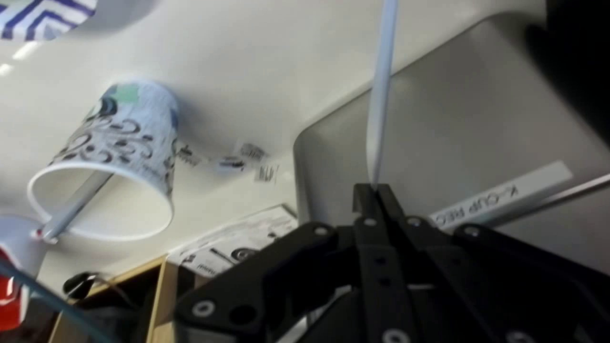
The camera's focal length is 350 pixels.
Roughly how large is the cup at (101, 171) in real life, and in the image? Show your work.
Actual span ≈ 11.2 cm
Endpoints: (98, 239), (105, 92)
Span in pixels = √((105 - 98)² + (239 - 92)²) = 147 px
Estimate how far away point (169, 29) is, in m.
0.265
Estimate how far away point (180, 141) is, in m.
0.352
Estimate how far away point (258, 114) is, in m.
0.334
